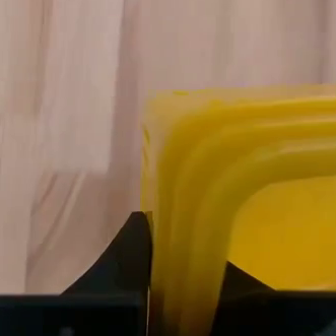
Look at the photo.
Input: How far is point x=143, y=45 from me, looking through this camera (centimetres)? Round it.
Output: 21 cm
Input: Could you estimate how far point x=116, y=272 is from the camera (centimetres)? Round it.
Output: 6 cm
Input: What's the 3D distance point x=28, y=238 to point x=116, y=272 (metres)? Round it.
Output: 0.14 m
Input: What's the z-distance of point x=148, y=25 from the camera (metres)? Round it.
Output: 0.21 m
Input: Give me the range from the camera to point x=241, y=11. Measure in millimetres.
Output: 218 mm
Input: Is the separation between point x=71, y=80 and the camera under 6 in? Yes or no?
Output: No
